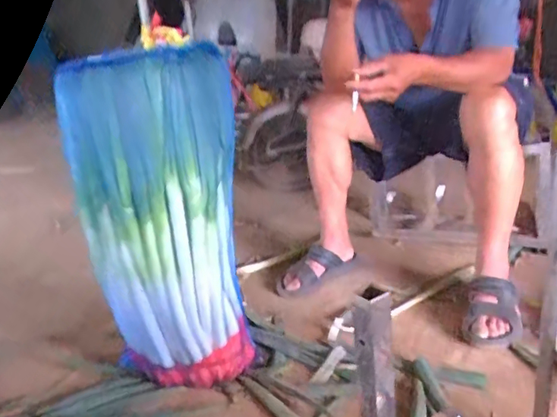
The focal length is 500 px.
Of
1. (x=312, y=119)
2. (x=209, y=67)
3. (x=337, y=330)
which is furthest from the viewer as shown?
(x=312, y=119)

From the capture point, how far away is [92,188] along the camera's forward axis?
84.3cm

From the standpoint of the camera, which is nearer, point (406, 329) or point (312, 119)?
point (406, 329)

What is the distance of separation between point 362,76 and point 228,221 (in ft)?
1.329

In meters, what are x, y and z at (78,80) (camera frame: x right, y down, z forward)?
(-0.310, -0.198, 0.775)

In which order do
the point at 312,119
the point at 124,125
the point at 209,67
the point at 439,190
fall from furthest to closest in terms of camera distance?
1. the point at 439,190
2. the point at 312,119
3. the point at 209,67
4. the point at 124,125

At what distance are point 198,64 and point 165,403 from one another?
2.088ft

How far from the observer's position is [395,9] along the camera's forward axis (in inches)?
42.39

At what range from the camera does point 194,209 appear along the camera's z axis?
87.3cm

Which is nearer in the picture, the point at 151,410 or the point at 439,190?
the point at 151,410

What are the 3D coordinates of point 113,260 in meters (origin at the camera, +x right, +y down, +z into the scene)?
(-0.302, 0.095, 0.915)

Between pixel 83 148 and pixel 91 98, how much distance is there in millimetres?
86

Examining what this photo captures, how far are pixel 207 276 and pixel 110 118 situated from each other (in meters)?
0.338

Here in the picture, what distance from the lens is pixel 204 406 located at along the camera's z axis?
962mm

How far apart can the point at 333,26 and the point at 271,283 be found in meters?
0.699

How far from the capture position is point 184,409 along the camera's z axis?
95.7 cm

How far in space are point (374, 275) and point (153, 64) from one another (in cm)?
94.8

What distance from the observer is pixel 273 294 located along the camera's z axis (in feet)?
4.501

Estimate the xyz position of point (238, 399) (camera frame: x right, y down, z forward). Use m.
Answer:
(-0.078, 0.376, 0.983)

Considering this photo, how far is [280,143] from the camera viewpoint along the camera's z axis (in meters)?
2.623

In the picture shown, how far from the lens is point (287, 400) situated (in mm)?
953

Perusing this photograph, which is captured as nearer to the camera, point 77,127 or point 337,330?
point 77,127

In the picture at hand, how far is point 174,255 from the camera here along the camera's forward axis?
894 mm
